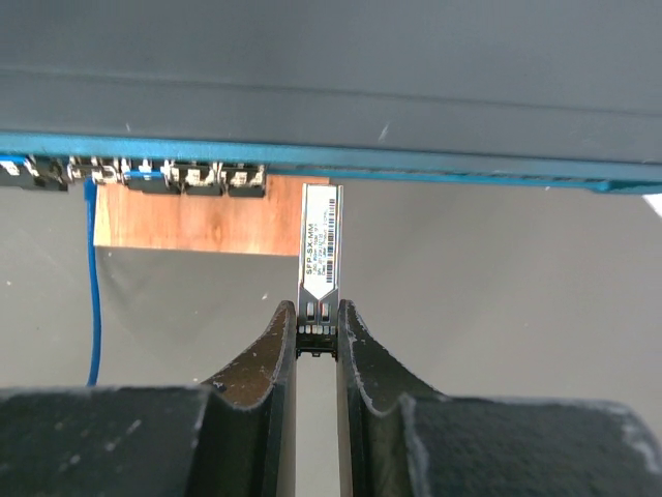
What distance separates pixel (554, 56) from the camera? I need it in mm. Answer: 126 millimetres
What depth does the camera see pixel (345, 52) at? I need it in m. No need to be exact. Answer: 0.12 metres
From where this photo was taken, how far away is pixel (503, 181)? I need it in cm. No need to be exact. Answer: 17 centimetres
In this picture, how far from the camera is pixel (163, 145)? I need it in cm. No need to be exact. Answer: 11 centimetres
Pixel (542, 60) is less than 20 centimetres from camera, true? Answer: yes
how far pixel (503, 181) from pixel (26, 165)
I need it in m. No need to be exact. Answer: 0.17 metres
